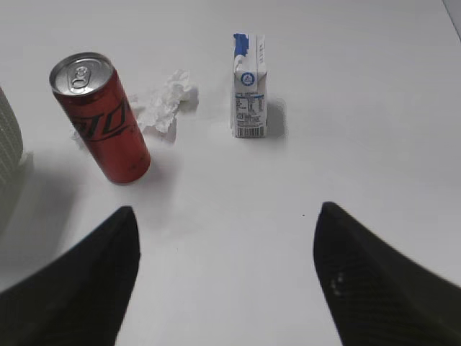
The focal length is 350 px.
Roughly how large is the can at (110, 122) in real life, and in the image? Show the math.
Actual span ≈ 14.2 cm
Edge pixels: (68, 56), (143, 174)
Span in the image = √((143 − 68)² + (174 − 56)²) = 140 px
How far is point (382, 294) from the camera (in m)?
0.07
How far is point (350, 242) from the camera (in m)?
0.09
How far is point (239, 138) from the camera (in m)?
0.43
